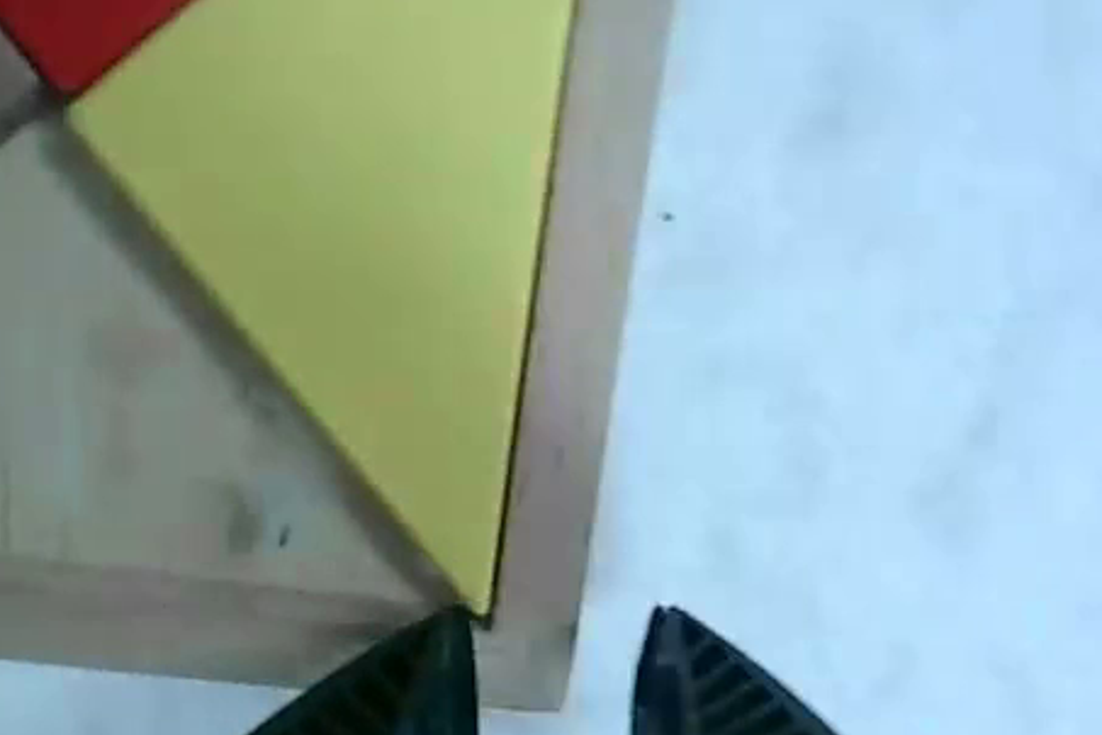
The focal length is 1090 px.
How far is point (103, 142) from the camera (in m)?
0.110
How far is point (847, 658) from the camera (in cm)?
13.2
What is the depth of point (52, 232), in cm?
11.6
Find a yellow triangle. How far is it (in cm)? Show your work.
Pixel: (332, 132)
Opposite edges: (154, 223), (535, 276)
Size in pixels = sqrt((535 - 154)**2 + (276 - 223)**2) = 385 px
True size ~ 3.9 cm
Depth = focal length * true size / size in pixels = 1090 * 3.9 / 385 = 11.0 cm
